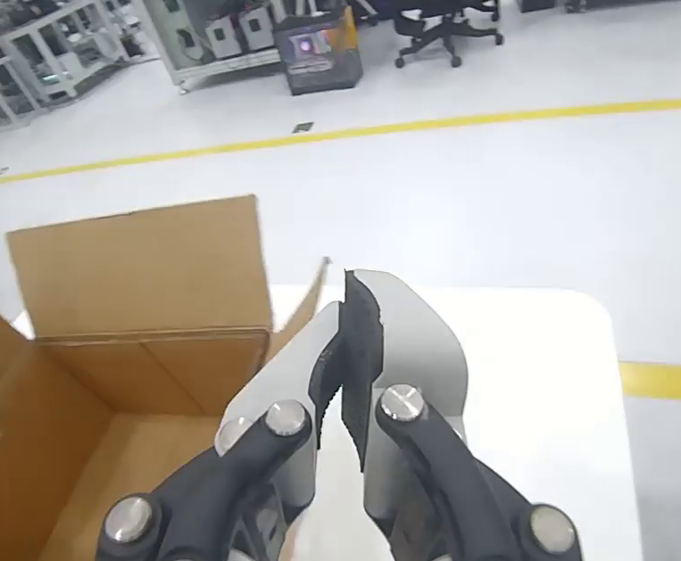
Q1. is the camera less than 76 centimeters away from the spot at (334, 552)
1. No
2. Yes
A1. 2. Yes

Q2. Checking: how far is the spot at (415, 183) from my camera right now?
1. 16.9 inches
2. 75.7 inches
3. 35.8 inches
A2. 2. 75.7 inches

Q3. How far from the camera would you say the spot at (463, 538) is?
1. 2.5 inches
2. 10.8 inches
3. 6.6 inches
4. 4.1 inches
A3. 1. 2.5 inches

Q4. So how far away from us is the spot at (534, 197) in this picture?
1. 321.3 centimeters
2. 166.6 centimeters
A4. 2. 166.6 centimeters

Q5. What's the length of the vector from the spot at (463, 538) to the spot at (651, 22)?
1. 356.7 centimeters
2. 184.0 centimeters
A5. 1. 356.7 centimeters

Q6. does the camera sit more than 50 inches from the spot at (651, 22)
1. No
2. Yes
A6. 2. Yes

